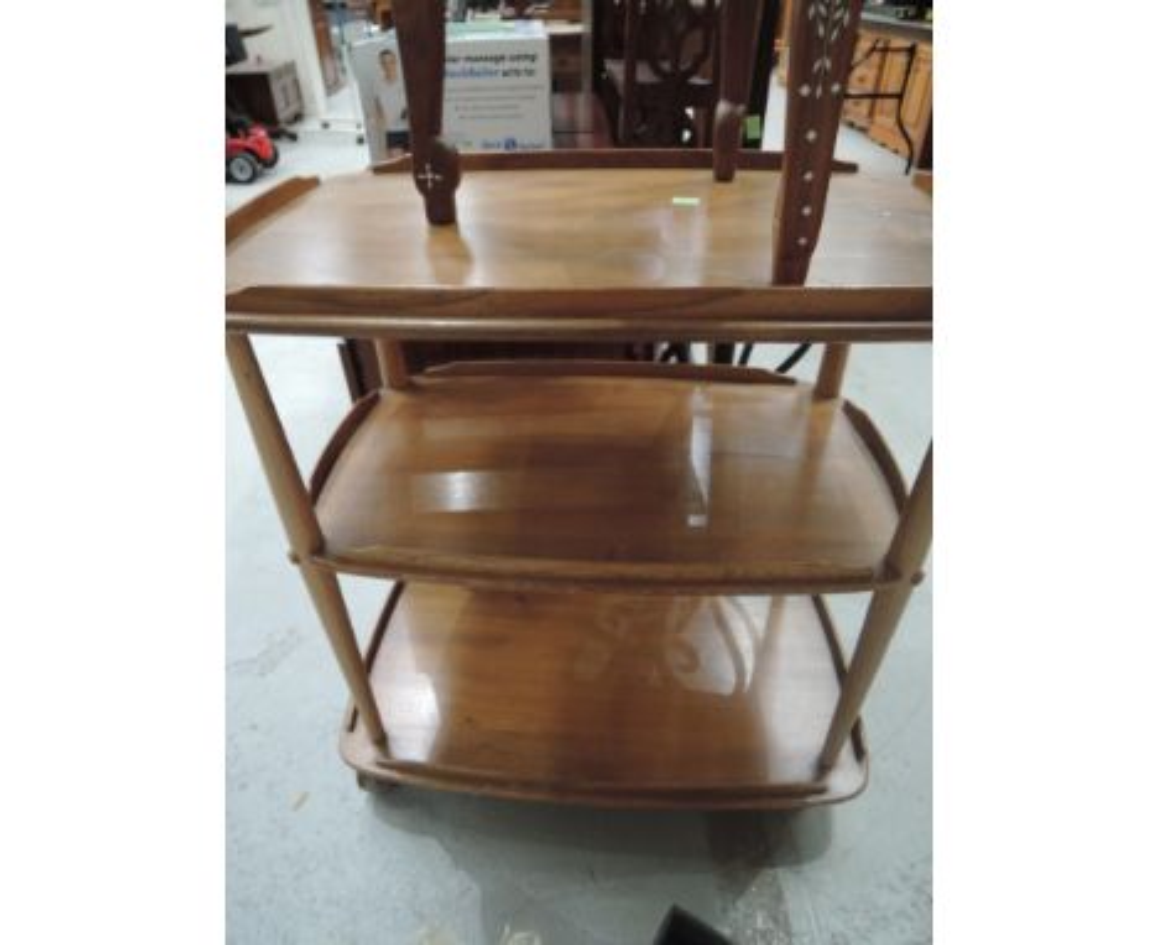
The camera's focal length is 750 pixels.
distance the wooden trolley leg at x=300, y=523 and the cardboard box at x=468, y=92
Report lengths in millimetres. Approximately 1179 millimetres
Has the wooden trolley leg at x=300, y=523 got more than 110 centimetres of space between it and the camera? No
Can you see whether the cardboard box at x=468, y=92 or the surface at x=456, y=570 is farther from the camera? The cardboard box at x=468, y=92
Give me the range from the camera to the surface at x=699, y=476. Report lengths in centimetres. Approximately 105.8 centimetres
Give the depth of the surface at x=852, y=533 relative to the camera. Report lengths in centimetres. Approximately 94.4 centimetres
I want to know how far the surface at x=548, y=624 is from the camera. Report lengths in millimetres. Approximately 1414 millimetres
